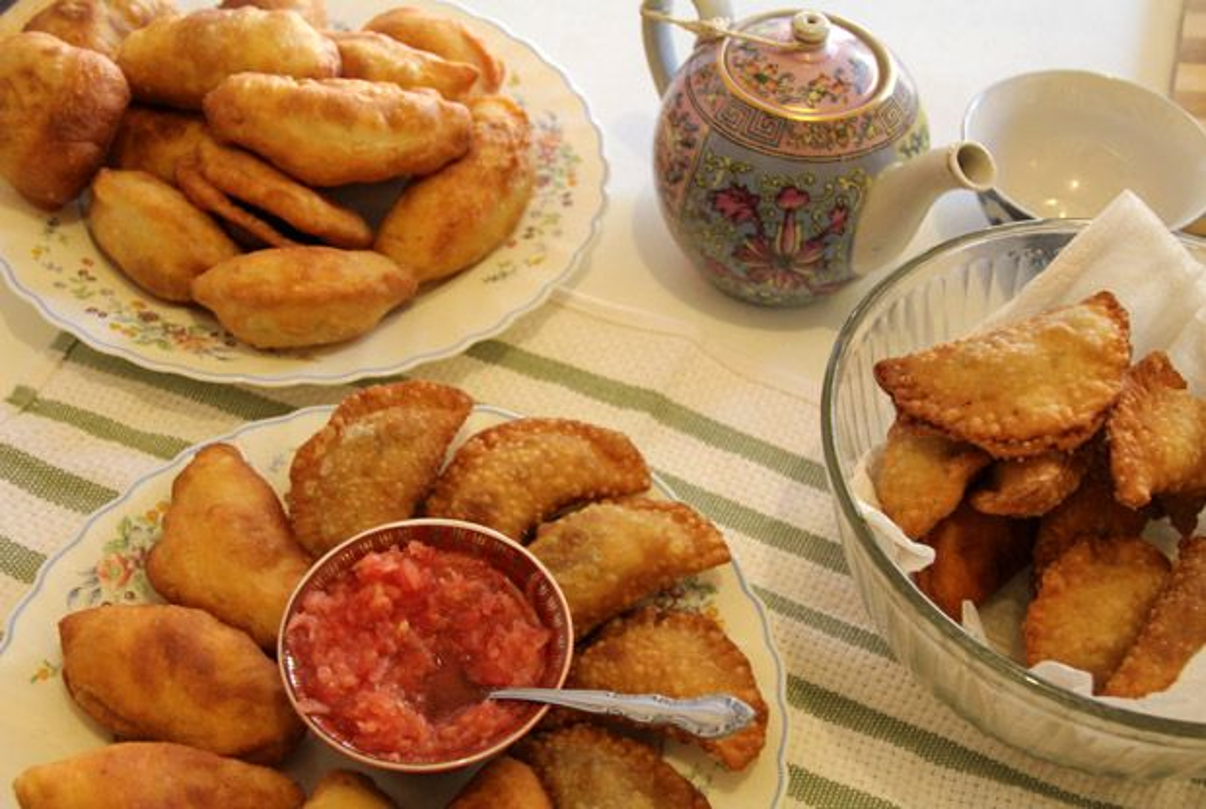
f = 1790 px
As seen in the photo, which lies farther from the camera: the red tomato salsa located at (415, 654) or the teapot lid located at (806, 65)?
the teapot lid
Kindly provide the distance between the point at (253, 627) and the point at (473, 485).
around 106 millimetres
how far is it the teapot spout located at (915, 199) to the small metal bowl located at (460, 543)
around 253 millimetres
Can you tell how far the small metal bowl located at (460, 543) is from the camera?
around 687 millimetres
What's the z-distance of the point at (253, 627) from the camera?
around 695 millimetres
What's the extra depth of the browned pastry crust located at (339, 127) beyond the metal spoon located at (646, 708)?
around 161 millimetres
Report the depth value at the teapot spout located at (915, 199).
around 776 millimetres
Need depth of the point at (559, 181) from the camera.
around 892 millimetres
